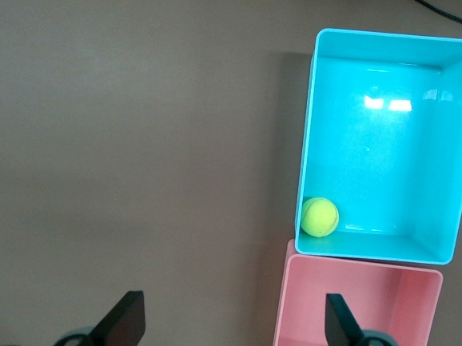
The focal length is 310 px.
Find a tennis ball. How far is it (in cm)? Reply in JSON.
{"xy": [319, 216], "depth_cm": 50.3}
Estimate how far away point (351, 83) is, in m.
0.519
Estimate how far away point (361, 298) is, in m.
0.580
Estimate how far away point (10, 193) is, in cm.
55.6
